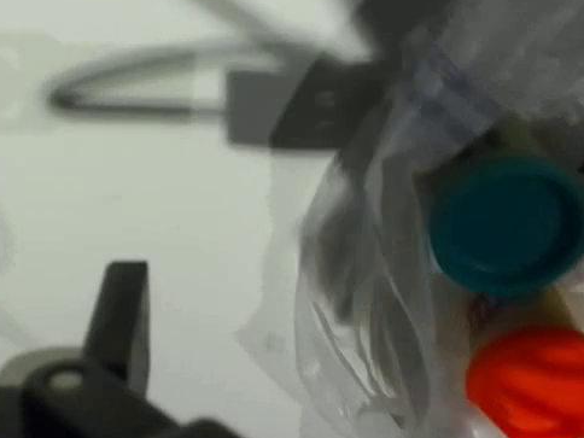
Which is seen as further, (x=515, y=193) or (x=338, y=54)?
(x=338, y=54)

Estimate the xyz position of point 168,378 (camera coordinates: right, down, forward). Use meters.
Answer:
(-0.056, 0.071, 0.397)

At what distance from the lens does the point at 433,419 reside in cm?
30.1

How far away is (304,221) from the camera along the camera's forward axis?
354mm

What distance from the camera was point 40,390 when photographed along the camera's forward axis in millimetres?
112

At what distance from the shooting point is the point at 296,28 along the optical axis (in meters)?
0.313

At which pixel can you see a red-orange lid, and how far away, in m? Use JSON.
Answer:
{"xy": [541, 390], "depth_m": 0.321}

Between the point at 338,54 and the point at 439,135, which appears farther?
the point at 338,54

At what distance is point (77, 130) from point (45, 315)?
92 mm

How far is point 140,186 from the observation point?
346 mm

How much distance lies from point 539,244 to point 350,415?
118 millimetres

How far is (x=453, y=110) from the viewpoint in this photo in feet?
0.951

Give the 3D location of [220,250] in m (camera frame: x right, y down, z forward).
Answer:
(-0.030, 0.013, 0.362)

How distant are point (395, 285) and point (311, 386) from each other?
10.3cm

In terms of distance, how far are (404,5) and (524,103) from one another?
0.056 metres

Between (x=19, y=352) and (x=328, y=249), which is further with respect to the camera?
(x=19, y=352)

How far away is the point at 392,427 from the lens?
1.069ft

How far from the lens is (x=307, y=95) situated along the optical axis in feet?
1.071
